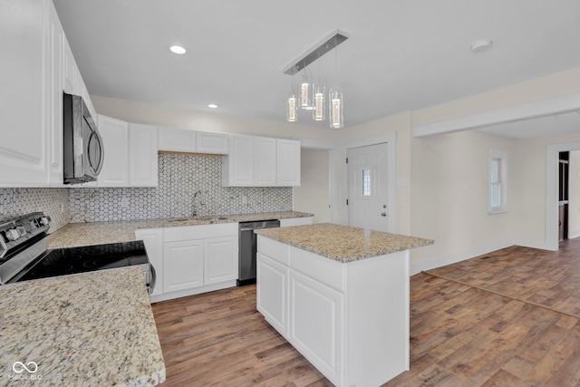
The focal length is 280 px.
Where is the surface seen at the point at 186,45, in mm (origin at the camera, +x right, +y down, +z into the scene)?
(-815, -1160, 2162)

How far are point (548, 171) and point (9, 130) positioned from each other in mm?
7623

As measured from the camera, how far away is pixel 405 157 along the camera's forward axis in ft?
13.0

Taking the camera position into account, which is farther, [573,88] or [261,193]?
[261,193]

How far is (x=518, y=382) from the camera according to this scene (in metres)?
1.84

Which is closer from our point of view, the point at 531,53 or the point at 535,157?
the point at 531,53

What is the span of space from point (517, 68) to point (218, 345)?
3643mm

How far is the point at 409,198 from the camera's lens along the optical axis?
12.9ft

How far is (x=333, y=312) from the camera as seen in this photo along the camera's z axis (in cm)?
174

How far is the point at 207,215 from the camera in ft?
13.0

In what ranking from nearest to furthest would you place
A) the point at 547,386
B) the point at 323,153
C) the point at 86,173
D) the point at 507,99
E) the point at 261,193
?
the point at 86,173 → the point at 547,386 → the point at 507,99 → the point at 261,193 → the point at 323,153

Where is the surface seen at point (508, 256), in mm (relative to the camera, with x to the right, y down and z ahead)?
(4058, 1159, 5105)

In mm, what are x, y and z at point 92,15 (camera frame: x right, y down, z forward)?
(-1278, -1152, 1785)

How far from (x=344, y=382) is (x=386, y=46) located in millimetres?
2408

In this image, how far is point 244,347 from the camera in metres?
2.26

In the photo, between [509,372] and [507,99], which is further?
[507,99]

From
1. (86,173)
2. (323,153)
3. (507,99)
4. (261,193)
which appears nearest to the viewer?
(86,173)

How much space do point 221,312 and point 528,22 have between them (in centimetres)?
351

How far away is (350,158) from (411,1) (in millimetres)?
3378

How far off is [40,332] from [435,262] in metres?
4.70

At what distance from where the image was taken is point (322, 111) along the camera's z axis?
2189 mm

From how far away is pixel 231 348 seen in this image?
7.38 ft

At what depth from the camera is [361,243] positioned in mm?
1956
